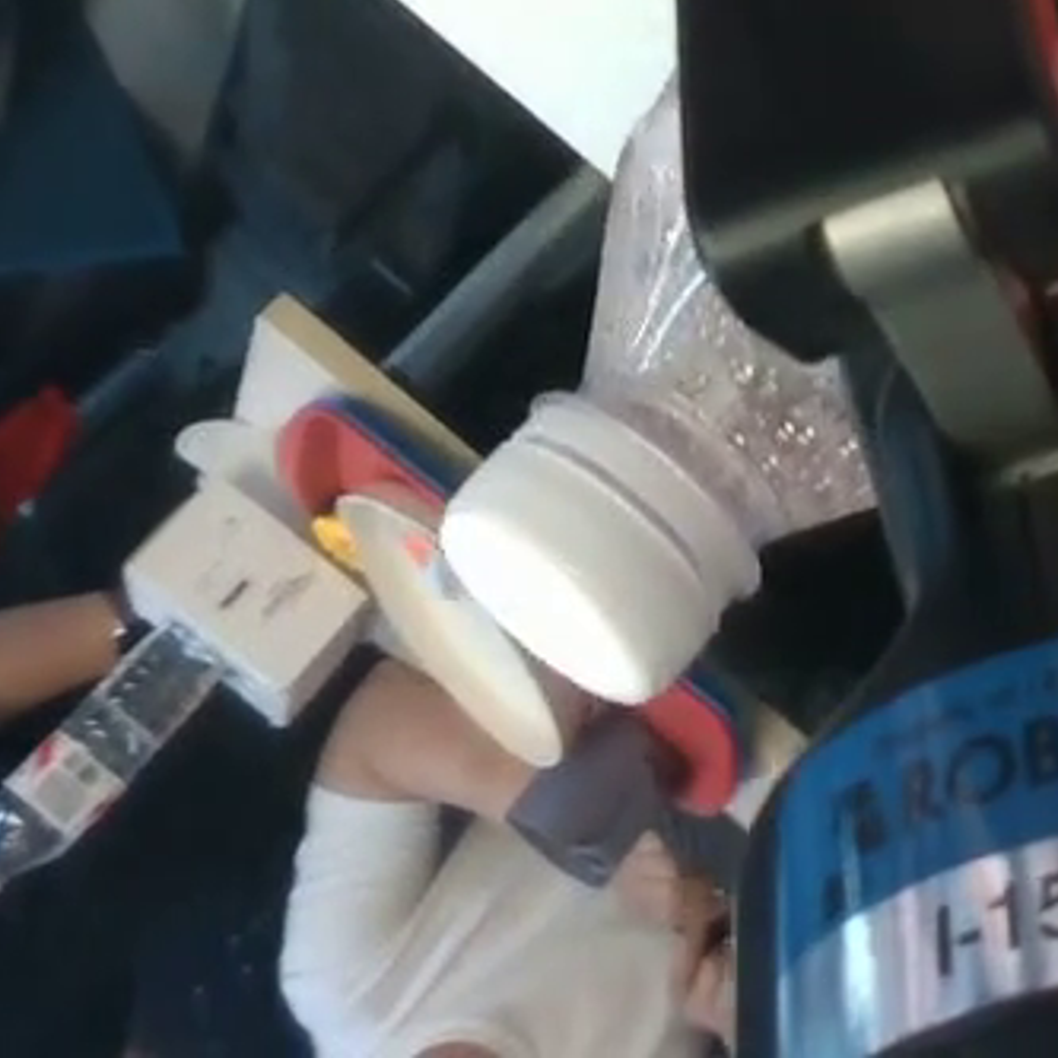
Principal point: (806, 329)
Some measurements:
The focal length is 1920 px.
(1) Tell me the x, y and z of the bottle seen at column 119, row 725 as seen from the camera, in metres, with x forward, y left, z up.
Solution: (1.308, 0.462, -0.266)
